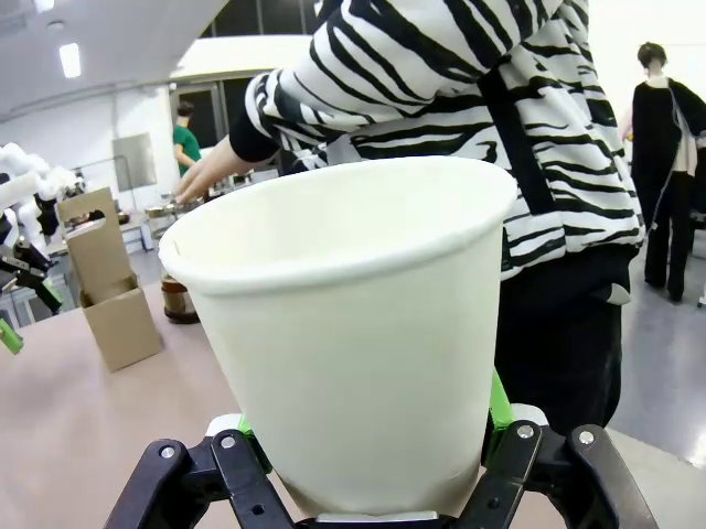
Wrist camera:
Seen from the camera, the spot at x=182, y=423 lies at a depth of 13.3 in.
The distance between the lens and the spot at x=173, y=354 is 18.8 in.
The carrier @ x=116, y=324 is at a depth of 17.3 in.
